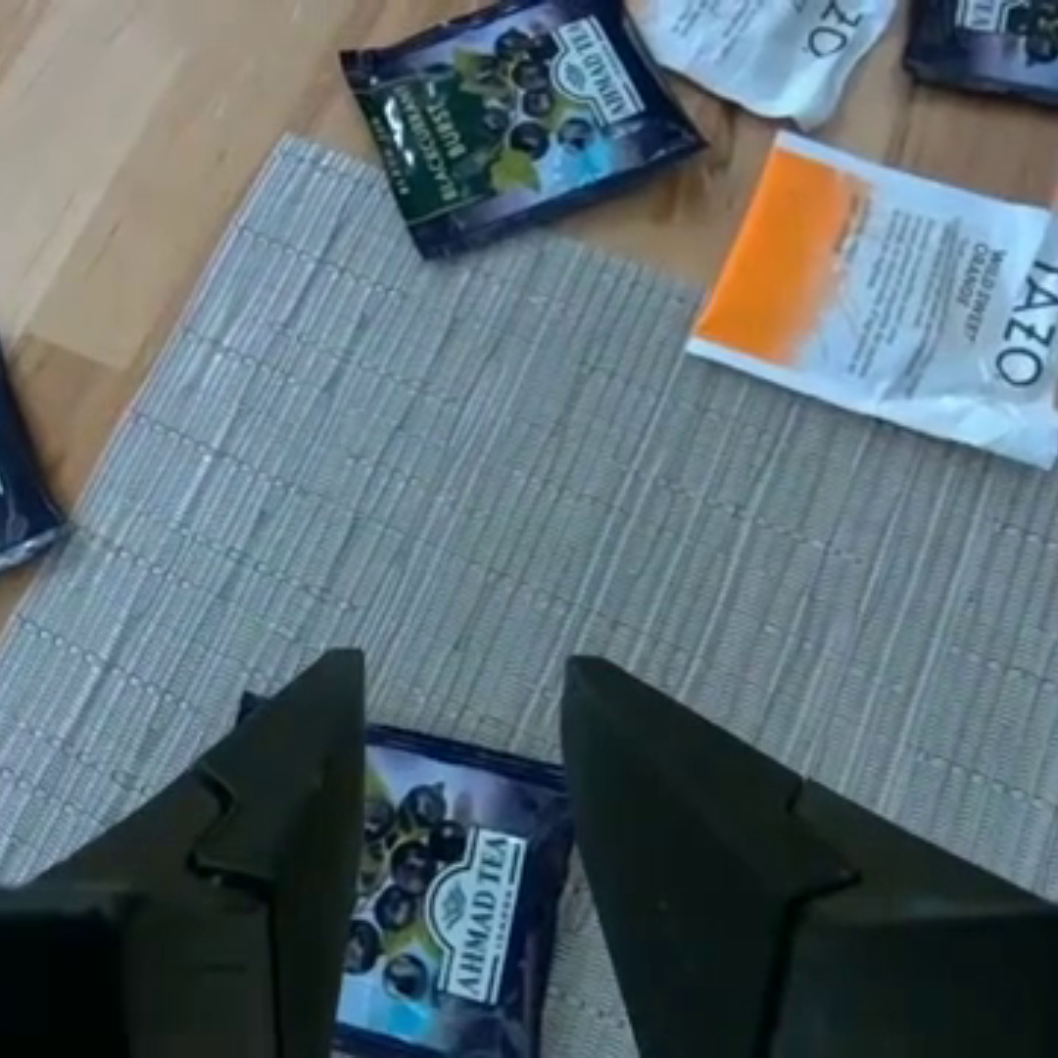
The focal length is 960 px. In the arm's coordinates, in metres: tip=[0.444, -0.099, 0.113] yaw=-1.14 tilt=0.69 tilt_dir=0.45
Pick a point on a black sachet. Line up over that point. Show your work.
Black sachet: pixel (445, 889)
Where the gripper would land: (452, 780)
Gap right in the picture ≈ -0.002 m
Gap up in the picture ≈ -0.022 m
Picture right, in the arm's axes = (cos(yaw), sin(yaw)) = (cos(-1.14), sin(-1.14)) = (0.418, -0.909)
Picture up, in the arm's axes = (-sin(yaw), cos(yaw)) = (0.909, 0.418)
Move = gap right · picture right + gap up · picture up = -0.002 · (0.418, -0.909) + (-0.022) · (0.909, 0.418) = (-0.021, -0.007) m
Target = tip + move = (0.444, -0.099) + (-0.021, -0.007) = (0.423, -0.106) m
Distance to move = √((-0.021)² + (-0.007)²) = 0.022 m
Lined up already (within 0.02 m)? 0.022 ≥ 0.02, so no
